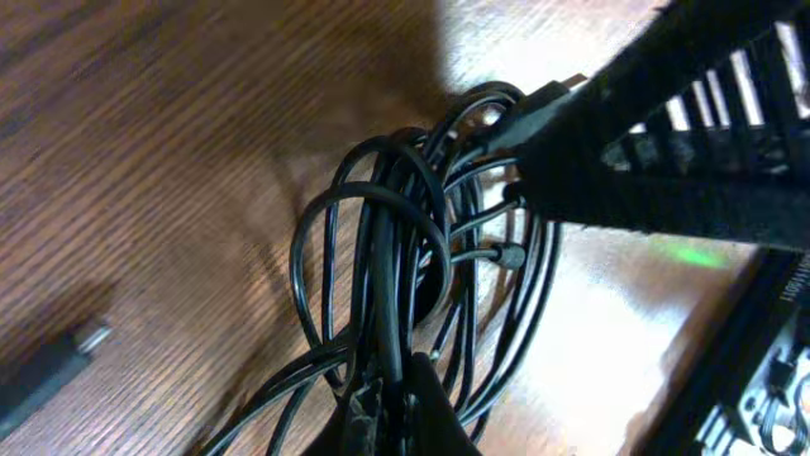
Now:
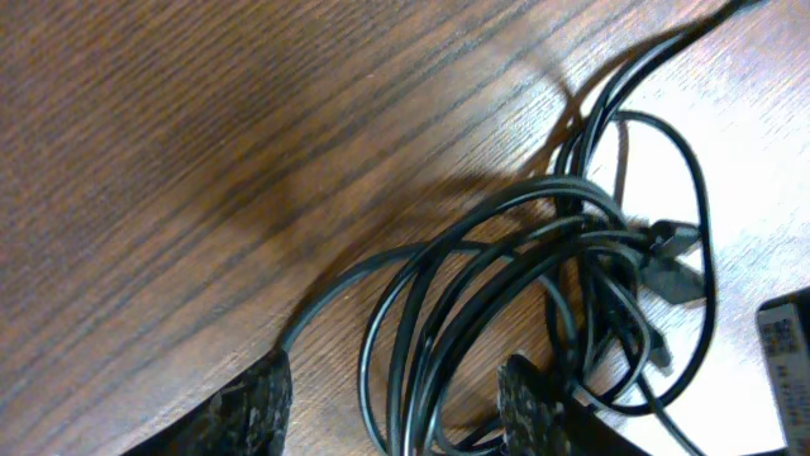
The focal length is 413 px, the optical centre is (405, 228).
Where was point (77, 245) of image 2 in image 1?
out of view
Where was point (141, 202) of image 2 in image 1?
out of view
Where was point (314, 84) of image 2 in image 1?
out of view
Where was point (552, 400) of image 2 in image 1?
on the gripper
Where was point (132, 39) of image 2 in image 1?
out of view
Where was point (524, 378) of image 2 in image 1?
on the gripper
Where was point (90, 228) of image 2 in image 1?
out of view
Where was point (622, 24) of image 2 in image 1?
out of view
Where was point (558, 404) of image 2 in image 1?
on the gripper
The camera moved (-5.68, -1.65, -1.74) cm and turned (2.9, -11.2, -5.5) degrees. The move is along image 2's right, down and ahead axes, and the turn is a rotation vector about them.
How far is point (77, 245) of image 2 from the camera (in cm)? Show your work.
Same point in image 1: out of view, so can't triangulate
Depth ≈ 10.2 cm
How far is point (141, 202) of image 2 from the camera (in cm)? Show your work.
Same point in image 1: out of view, so can't triangulate
Depth ≈ 10.5 cm
